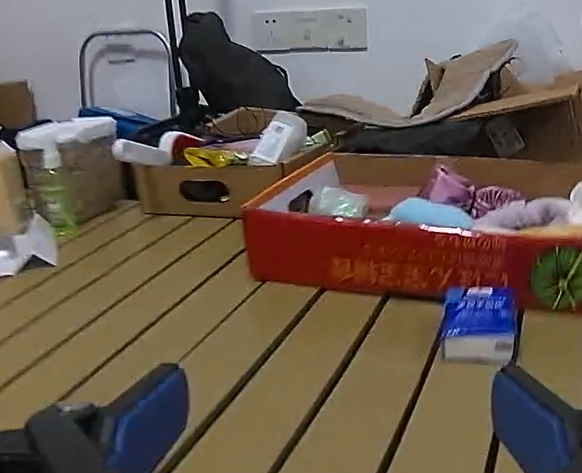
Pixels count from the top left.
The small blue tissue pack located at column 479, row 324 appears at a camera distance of 17 inches.
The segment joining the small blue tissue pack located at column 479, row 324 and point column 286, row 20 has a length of 40 inches.
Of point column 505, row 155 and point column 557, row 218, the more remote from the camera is point column 505, row 155.
